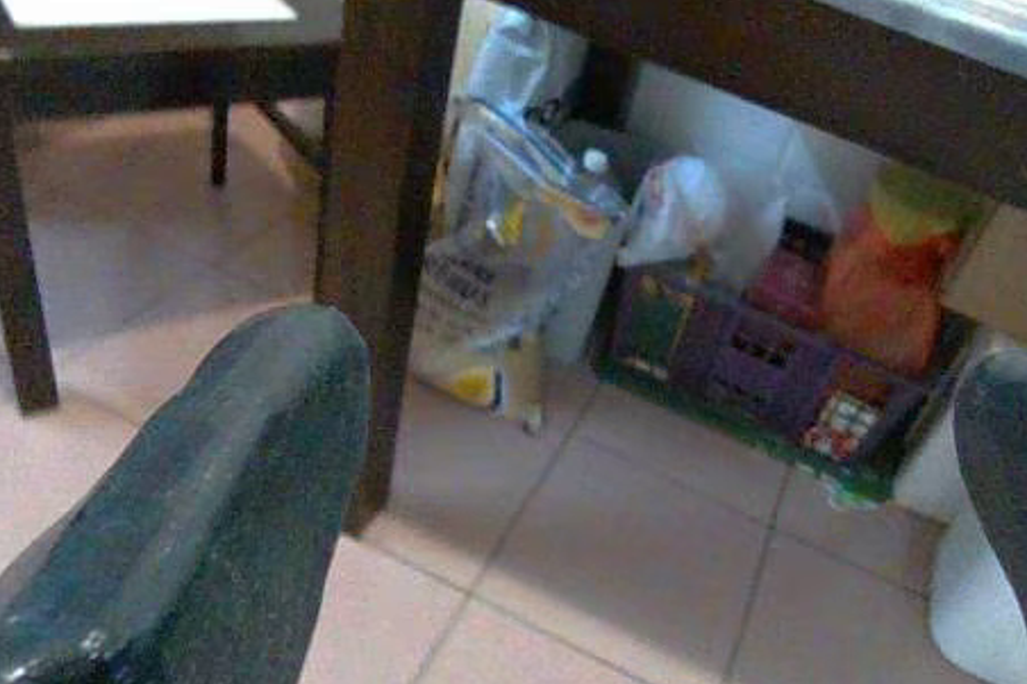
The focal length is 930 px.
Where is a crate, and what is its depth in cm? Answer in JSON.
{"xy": [773, 373], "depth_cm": 118.0}
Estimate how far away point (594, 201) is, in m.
0.991
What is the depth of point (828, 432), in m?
1.202
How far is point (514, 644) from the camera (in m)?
0.926
